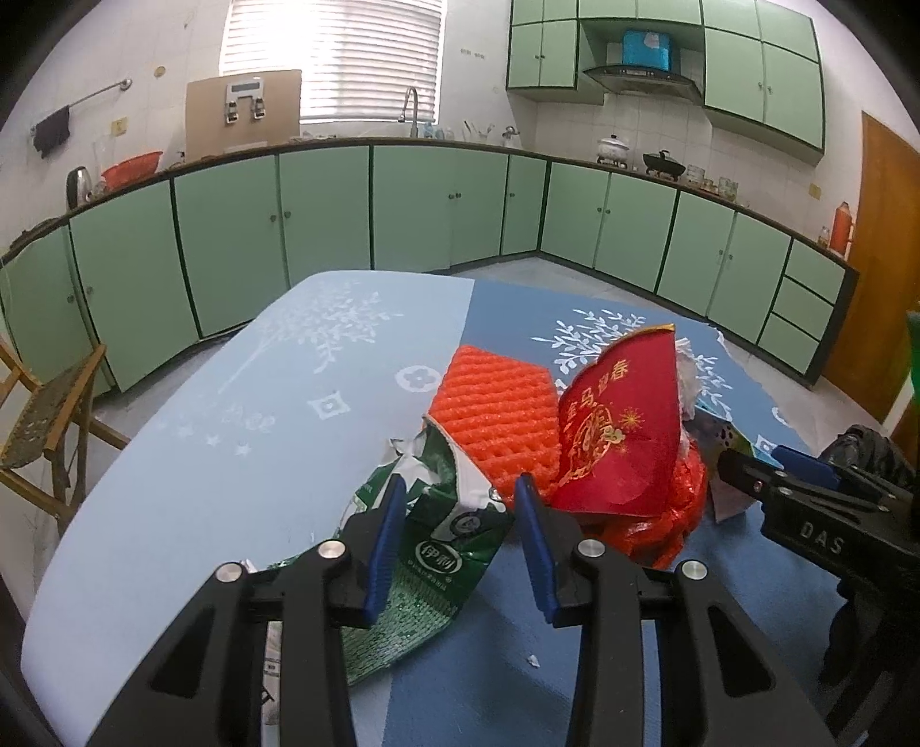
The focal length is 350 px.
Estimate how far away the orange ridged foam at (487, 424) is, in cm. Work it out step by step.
Real size ≈ 6.5 cm
Edge pixels: (430, 408), (559, 446)
Size in pixels = √((559 - 430)² + (446 - 408)²) = 134 px
Depth = focal length · real size / size in pixels = 350 · 6.5 / 134 = 17.0 cm
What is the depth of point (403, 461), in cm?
12.7
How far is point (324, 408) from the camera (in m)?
0.223
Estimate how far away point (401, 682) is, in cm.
9.7
